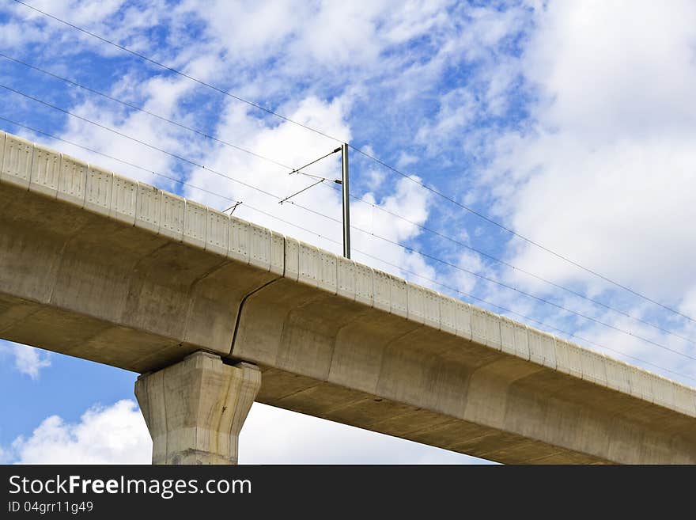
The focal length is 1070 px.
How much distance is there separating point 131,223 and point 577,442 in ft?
46.1

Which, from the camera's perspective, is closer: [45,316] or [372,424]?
[45,316]

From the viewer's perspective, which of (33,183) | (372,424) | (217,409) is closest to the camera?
(33,183)

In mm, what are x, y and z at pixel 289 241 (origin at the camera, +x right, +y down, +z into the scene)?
(-1096, -343, 20266)

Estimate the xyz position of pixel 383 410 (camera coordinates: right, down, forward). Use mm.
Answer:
(785, 3276, 23438)

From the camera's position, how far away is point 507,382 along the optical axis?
2533 centimetres

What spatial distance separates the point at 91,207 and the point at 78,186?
0.40m

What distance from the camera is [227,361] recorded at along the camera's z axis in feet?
68.1

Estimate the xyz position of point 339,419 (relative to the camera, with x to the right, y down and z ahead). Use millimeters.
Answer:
(-184, 3531, 23875)

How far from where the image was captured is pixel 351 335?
22203mm

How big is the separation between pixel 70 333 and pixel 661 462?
1766 centimetres

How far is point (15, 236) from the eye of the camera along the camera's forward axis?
17891 mm

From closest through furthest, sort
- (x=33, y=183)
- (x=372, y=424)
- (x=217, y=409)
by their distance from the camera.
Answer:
(x=33, y=183) → (x=217, y=409) → (x=372, y=424)

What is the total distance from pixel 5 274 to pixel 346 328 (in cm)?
716

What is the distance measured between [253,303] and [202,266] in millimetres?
1646

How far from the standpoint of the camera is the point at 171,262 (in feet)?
63.4

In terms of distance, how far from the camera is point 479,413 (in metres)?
24.7

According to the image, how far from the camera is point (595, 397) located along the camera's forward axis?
2708 centimetres

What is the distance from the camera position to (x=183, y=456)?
778 inches

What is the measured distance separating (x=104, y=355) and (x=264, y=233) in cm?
392

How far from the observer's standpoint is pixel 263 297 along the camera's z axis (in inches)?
814

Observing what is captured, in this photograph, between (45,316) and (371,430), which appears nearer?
(45,316)
